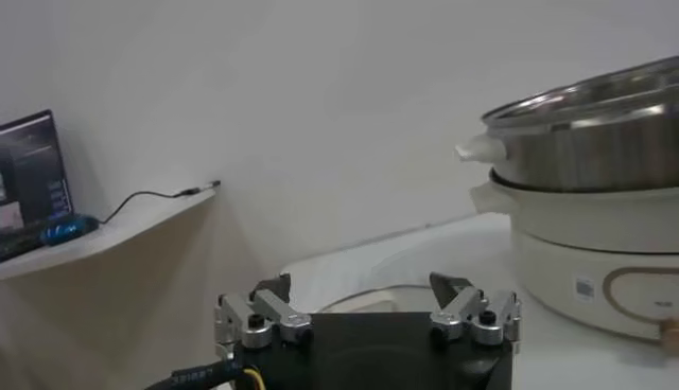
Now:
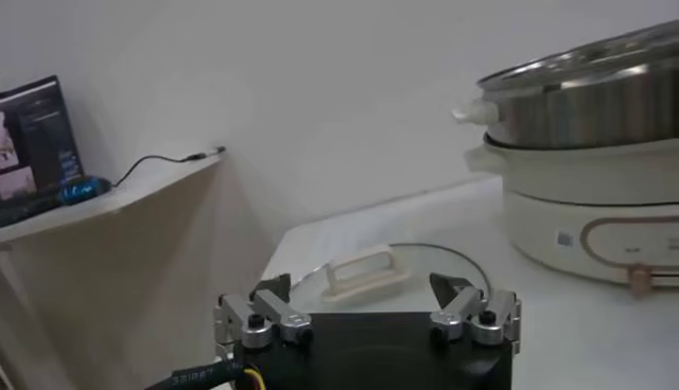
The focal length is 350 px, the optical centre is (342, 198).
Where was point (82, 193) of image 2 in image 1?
[66, 233]
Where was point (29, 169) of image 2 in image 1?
[17, 204]
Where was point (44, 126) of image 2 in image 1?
[35, 161]
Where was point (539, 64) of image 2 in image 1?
[544, 97]
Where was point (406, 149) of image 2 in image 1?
[407, 183]
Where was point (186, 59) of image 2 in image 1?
[182, 93]
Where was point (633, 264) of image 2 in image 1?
[665, 320]
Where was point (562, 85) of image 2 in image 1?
[573, 124]
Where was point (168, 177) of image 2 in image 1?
[159, 214]
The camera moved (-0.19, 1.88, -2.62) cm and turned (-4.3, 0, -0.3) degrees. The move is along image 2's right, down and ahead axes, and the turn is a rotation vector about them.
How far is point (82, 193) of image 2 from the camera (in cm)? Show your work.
Same point in image 1: (66, 233)
Lens distortion: small
Without the rotation = (66, 233) rotated by (4.3, 0, 0.3) degrees = (67, 205)
Parallax in x = 67 - 82 = -15 px
Pixels from centre = 67 - 342 = -275 px
Depth = (focal length · move right - pixels from centre · move ahead) / parallax = (350 · (-0.19) - (-275) · (-2.62)) / (-15) = (-66.5 - 720.5) / (-15) = -787 / (-15) = 52.5 cm
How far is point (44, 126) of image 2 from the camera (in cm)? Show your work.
Same point in image 1: (35, 161)
Lens distortion: small
Without the rotation = (35, 161) rotated by (4.3, 0, 0.3) degrees = (32, 133)
Parallax in x = 32 - 44 = -12 px
Pixels from centre = 32 - 342 = -310 px
Depth = (focal length · move right - pixels from centre · move ahead) / parallax = (350 · (-0.19) - (-310) · (-2.62)) / (-12) = (-66.5 - 812.2) / (-12) = -878.7 / (-12) = 73.2 cm
